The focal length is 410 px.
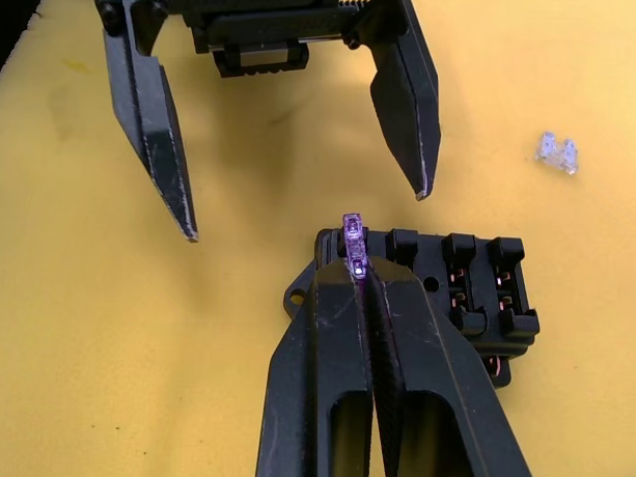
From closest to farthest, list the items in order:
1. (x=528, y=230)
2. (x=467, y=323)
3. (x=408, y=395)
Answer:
1. (x=408, y=395)
2. (x=467, y=323)
3. (x=528, y=230)

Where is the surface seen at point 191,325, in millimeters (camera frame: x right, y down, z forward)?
(-43, 29, 141)

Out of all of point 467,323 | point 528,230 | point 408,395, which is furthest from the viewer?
point 528,230

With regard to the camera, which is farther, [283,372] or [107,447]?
[107,447]

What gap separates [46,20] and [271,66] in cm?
12.1

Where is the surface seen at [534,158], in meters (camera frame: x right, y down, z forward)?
(0.101, -0.037, 0.188)

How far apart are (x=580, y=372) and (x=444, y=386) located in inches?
4.67

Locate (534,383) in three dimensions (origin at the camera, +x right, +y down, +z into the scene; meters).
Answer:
(0.077, 0.051, 0.145)

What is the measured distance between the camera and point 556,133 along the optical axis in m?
0.20

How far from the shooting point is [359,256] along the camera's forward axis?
0.311 ft

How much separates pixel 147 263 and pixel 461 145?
142 millimetres

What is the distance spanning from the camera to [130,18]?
4.85 inches

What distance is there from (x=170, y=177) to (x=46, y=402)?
81 millimetres

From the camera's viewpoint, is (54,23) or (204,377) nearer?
(204,377)

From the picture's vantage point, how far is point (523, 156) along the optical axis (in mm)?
188

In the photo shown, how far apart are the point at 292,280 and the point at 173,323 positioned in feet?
0.14

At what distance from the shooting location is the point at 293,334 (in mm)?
71

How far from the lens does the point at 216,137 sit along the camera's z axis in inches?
6.87

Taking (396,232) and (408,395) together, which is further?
(396,232)

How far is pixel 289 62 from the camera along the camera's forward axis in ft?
0.55

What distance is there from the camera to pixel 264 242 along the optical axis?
0.513ft

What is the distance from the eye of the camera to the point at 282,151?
17.4 cm
